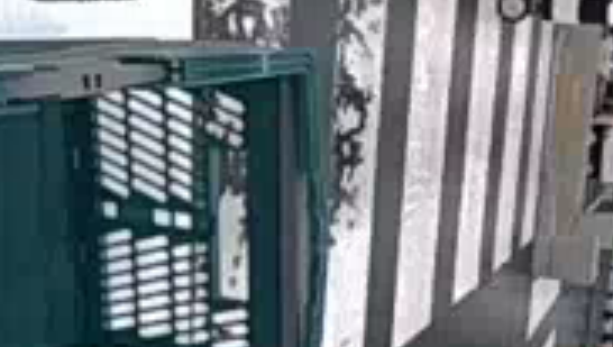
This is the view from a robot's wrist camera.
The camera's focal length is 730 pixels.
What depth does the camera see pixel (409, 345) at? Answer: Somewhere near 11.3 ft.
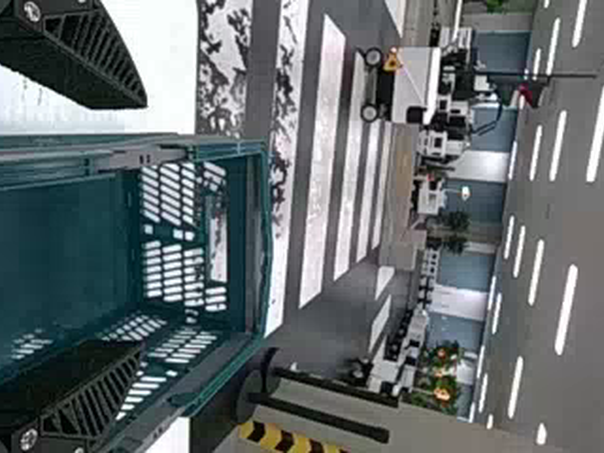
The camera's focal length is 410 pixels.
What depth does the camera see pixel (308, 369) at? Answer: Somewhere near 12.4 ft.
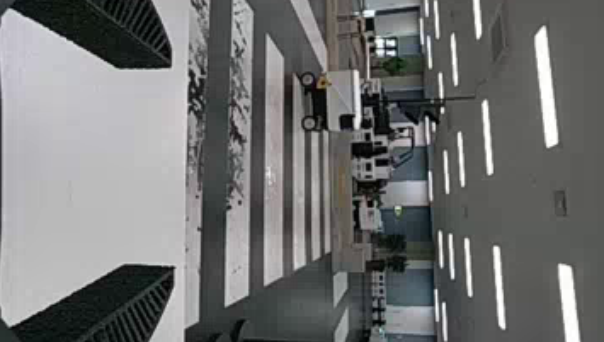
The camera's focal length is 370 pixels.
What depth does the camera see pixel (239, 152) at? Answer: Somewhere near 8.7 ft.
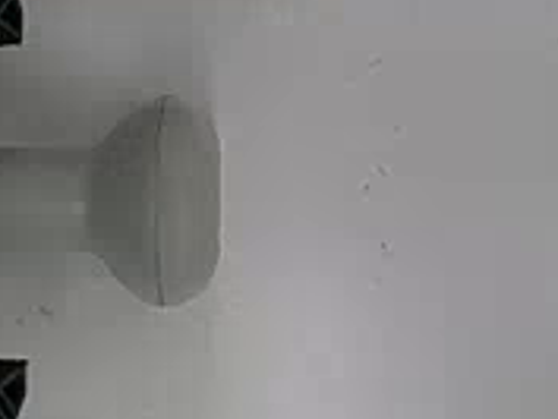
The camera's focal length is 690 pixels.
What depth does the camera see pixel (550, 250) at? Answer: Somewhere near 1.3 ft.
